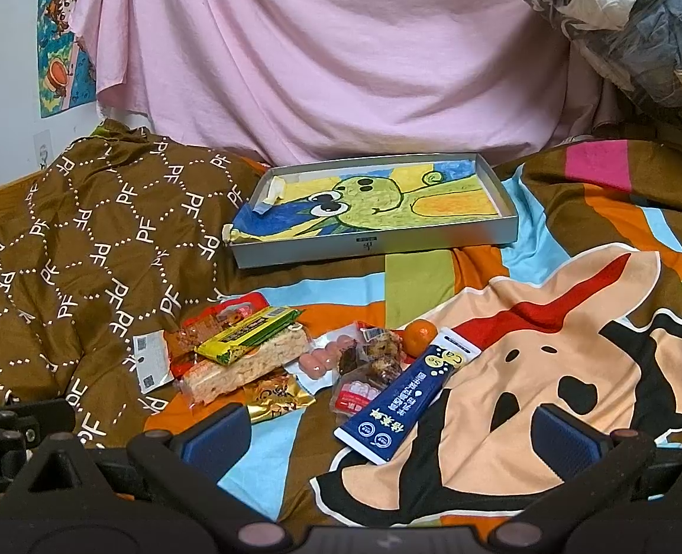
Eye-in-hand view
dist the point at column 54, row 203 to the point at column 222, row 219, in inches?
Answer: 9.9 in
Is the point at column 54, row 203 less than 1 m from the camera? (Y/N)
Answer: Y
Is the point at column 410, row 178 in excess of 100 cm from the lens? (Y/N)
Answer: N
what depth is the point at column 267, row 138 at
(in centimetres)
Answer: 70.8 cm
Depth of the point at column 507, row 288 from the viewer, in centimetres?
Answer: 43.2 cm
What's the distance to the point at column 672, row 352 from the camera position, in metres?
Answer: 0.257 m
